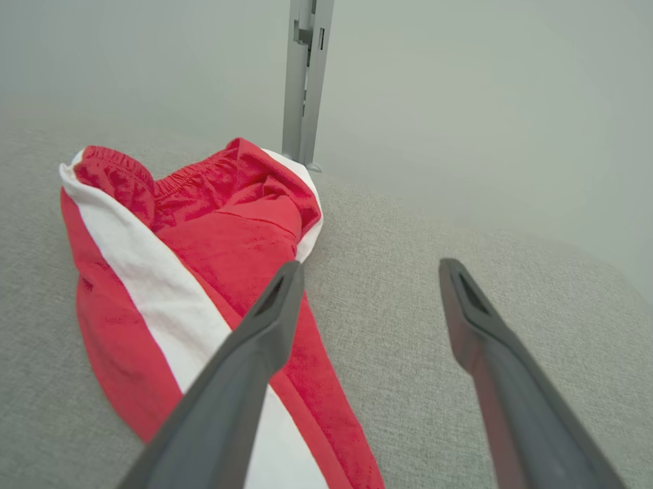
the surface at (263, 335) depth (from camera): 81mm
dist the surface at (176, 372) to the surface at (93, 442): 56mm
nearer to lens (the surface at (261, 238) / the surface at (383, 56)): The surface at (261, 238)
the surface at (650, 452) vs the surface at (93, 442) nearer camera: The surface at (93, 442)
the surface at (176, 372) observed depth: 177mm
camera depth of the surface at (21, 414): 184mm
